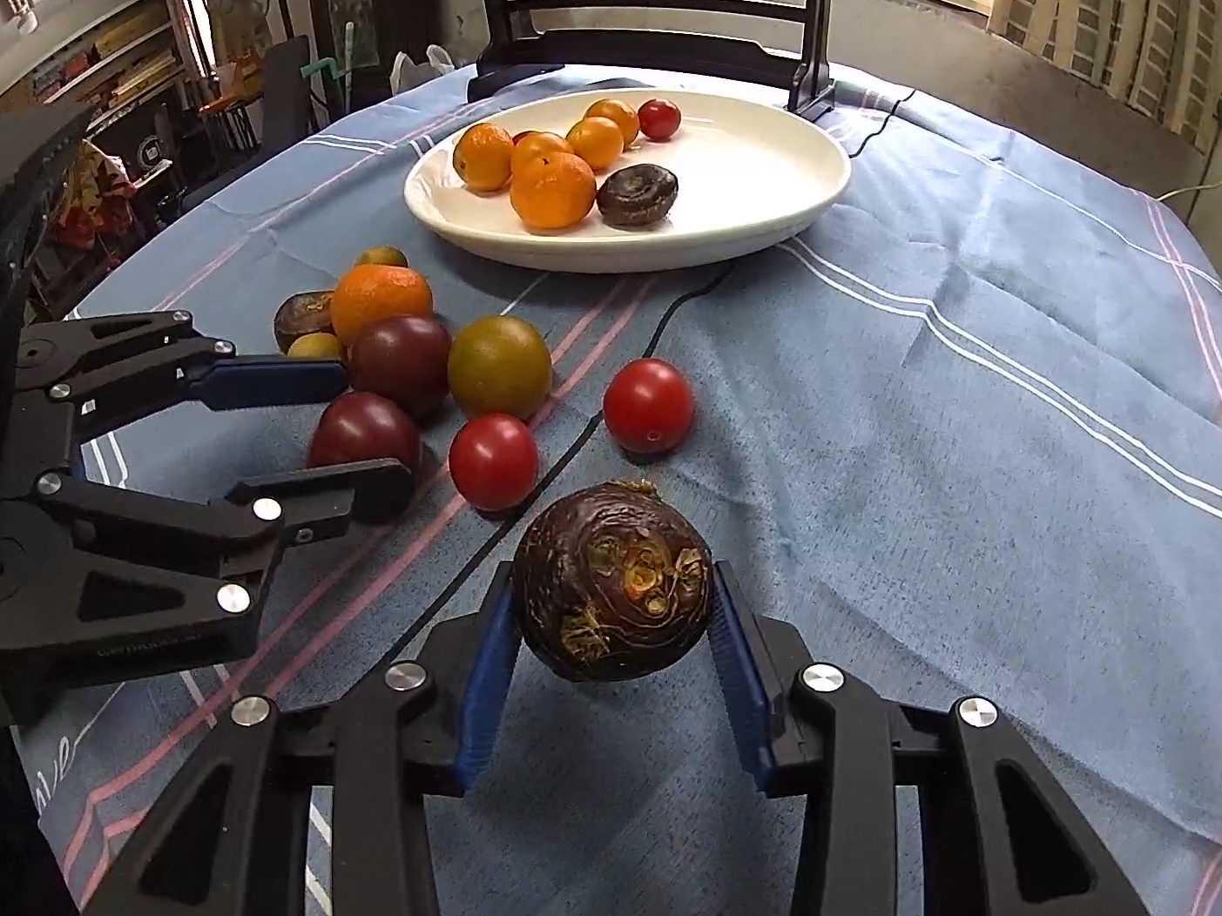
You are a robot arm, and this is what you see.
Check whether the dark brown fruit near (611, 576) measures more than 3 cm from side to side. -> yes
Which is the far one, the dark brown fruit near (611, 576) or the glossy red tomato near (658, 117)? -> the glossy red tomato
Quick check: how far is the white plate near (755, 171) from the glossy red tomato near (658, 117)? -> approx. 8.6 cm
